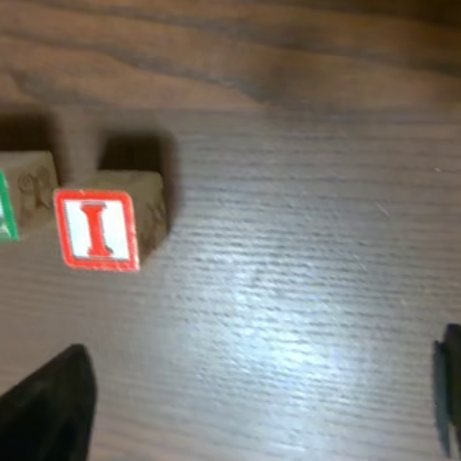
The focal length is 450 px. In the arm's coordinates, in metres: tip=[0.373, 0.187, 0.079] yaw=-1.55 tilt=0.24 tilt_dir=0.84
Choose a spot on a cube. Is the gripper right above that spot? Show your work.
Cube: pixel (111, 212)
Going straight down, the gripper lands at: (293, 243)
Gap right in the image ≈ -0.061 m
Gap up in the image ≈ 0.018 m
Image right, in the arm's axes = (cos(yaw), sin(yaw)) = (cos(-1.55), sin(-1.55)) = (0.021, -1.000)
Image up, in the arm's axes = (-sin(yaw), cos(yaw)) = (1.000, 0.021)
Move = gap right · image right + gap up · image up = -0.061 · (0.021, -1.000) + 0.018 · (1.000, 0.021) = (0.017, 0.061) m
Goal = tip + move = (0.373, 0.187) + (0.017, 0.061) = (0.390, 0.248) m
Length of the move = √(0.017² + 0.061²) = 0.063 m
Lined up (within 0.02 m)? 0.063 ≥ 0.02, so no
